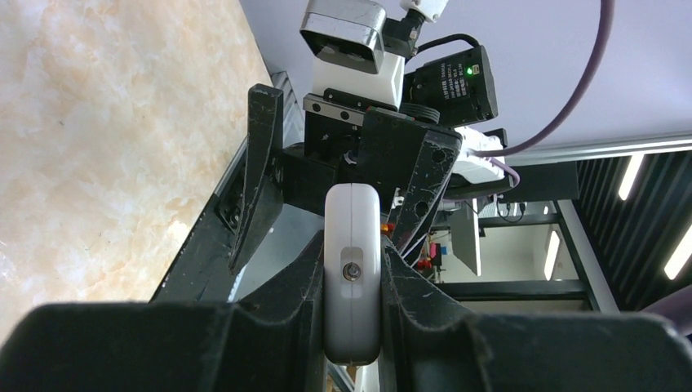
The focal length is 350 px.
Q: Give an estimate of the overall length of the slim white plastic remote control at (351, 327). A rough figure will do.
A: 5 cm
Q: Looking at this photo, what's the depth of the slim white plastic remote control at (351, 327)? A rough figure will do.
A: 9 cm
